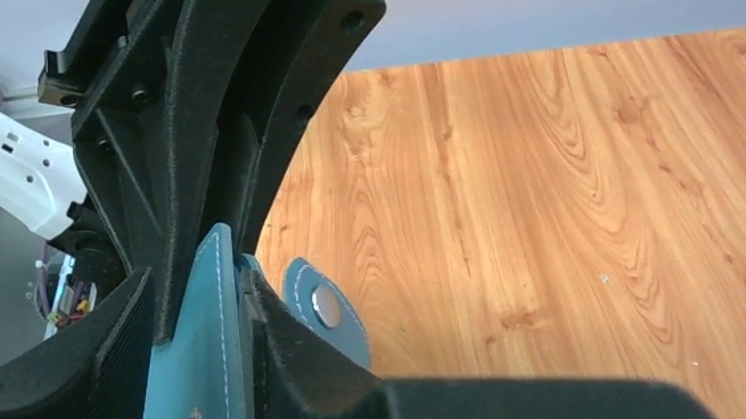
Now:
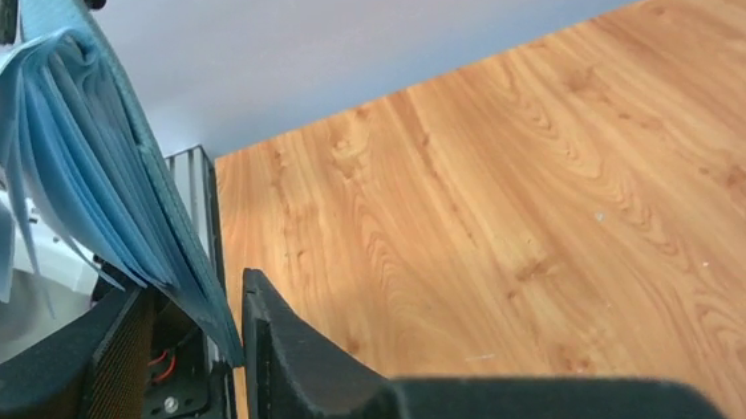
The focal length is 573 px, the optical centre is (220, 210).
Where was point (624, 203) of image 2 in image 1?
[634, 271]
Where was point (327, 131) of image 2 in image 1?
[343, 90]
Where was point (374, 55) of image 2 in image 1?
[419, 15]
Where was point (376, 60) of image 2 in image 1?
[419, 21]
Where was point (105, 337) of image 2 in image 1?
on the gripper
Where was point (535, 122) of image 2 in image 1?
[569, 147]
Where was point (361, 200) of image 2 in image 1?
[362, 185]
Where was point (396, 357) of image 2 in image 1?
hidden
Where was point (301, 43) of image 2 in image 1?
out of view
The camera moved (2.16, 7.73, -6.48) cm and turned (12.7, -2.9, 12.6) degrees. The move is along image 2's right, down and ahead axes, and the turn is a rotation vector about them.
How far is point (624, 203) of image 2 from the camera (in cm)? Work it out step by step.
In image 1: (634, 271)
Lens distortion: small
Corrected for the turn = (634, 271) rotated by (-12.7, 2.9, -12.6) degrees = (712, 304)
Disparity in y = 304 - 203 = 101 px
Pixels from centre = 304 - 210 = 94 px
Depth = (focal length · move down - pixels from centre · move ahead) / disparity = (573 · 7.73 - 94 · (-6.48)) / 101 = (4429.29 - (-609.12)) / 101 = 5038.41 / 101 = 49.9 cm
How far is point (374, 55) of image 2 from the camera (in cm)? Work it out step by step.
In image 1: (419, 15)
Lens distortion: small
Corrected for the turn = (419, 15) rotated by (-12.7, 2.9, -12.6) degrees = (407, 106)
Disparity in y = 106 - 55 = 51 px
Pixels from centre = 106 - 210 = -104 px
Depth = (focal length · move down - pixels from centre · move ahead) / disparity = (573 · 7.73 - (-104) · (-6.48)) / 51 = (4429.29 - 673.92) / 51 = 3755.37 / 51 = 73.6 cm
